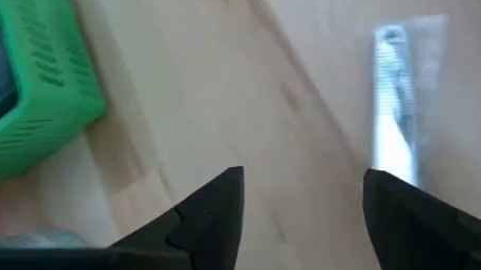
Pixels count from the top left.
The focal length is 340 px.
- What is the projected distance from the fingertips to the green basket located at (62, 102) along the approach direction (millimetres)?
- About 56 millimetres.
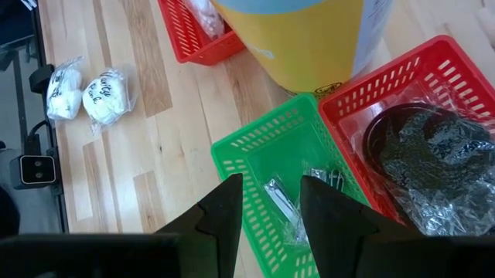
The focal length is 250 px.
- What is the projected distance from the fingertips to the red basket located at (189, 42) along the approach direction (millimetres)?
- About 233 millimetres.
